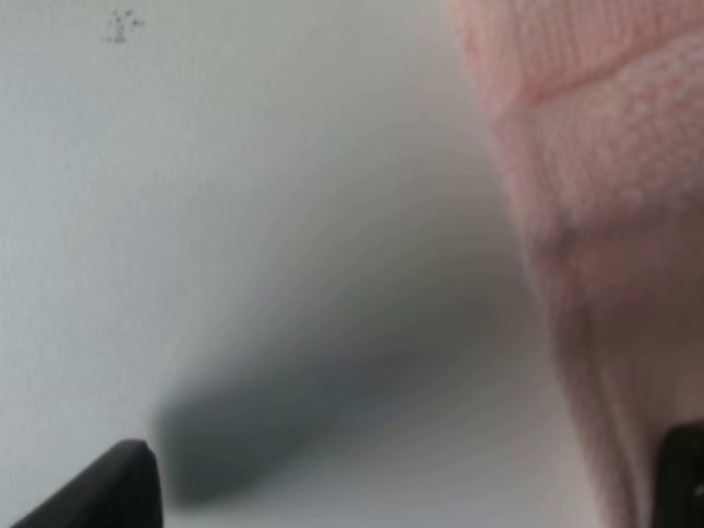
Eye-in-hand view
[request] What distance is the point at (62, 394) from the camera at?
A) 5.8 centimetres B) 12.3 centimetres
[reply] B) 12.3 centimetres
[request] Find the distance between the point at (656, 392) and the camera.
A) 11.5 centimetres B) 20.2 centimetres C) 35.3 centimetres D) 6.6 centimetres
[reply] A) 11.5 centimetres
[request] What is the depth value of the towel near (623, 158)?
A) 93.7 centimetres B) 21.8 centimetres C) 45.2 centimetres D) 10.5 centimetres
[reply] D) 10.5 centimetres
